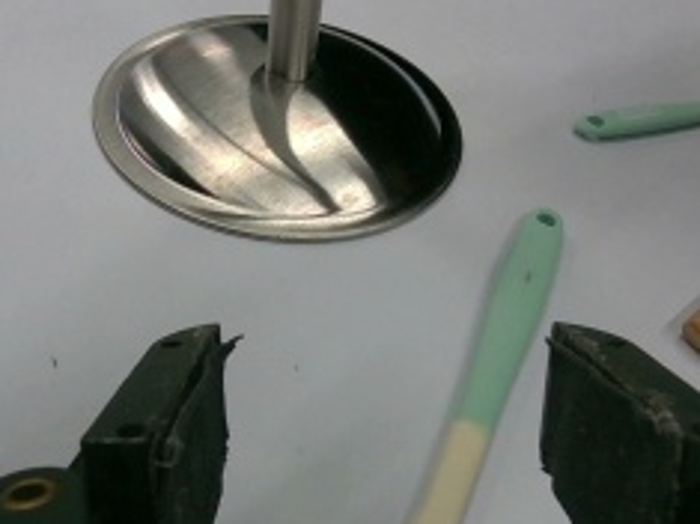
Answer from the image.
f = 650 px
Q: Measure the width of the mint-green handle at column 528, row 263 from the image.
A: In reality, the mint-green handle at column 528, row 263 is 1.7 cm wide.
